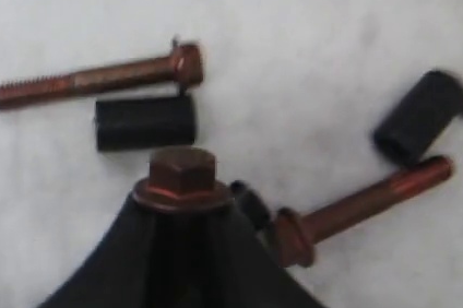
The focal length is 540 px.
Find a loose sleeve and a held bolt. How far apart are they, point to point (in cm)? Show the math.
Loose sleeve: at (146, 122), depth: about 16.1 cm
Held bolt: at (183, 177), depth: about 10.4 cm
Gap in the image plane: about 1.2 cm
Depth gap = 16.1 - 10.4 = 5.7 cm
Distance = sqrt(gap in the image plane^2 + depth gap^2) = sqrt(1.2^2 + 5.7^2) = 5.8 cm
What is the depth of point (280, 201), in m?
0.165
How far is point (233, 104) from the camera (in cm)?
16.8
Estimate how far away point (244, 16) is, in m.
0.171
